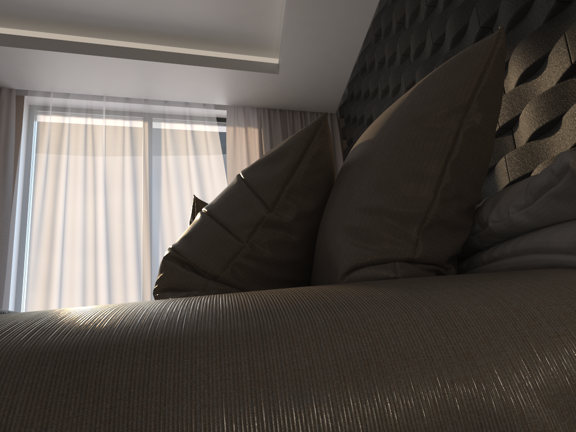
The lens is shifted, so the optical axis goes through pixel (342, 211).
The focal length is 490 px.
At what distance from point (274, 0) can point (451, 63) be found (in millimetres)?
2523

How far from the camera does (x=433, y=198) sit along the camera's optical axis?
35.5 inches

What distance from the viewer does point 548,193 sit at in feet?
2.37

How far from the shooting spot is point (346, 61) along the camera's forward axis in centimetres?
360

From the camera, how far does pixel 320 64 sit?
142 inches

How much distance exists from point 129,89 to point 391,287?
3676 millimetres

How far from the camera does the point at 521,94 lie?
1.61m

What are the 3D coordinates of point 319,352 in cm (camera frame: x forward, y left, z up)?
(42, 2, -12)

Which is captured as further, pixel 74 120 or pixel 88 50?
pixel 74 120

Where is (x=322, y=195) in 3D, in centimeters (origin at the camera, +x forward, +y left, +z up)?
(110, 5, 3)

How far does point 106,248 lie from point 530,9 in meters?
3.14

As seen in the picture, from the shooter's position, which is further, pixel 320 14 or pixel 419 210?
pixel 320 14

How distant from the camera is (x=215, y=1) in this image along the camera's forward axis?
10.3 feet

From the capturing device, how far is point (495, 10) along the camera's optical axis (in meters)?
1.73

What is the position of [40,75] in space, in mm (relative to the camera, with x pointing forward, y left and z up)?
(3407, 2076, 936)

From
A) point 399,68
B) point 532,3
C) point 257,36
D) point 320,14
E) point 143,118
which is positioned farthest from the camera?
point 143,118

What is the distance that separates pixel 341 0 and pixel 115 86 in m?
1.83

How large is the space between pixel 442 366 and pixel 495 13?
1.62 meters

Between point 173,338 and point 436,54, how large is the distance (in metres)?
2.12

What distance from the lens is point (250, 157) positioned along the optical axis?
400 centimetres

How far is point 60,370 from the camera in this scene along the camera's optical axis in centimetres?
39

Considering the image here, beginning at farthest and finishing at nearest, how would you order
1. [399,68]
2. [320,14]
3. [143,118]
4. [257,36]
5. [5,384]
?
[143,118] > [257,36] > [320,14] > [399,68] > [5,384]

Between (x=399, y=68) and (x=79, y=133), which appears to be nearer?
(x=399, y=68)
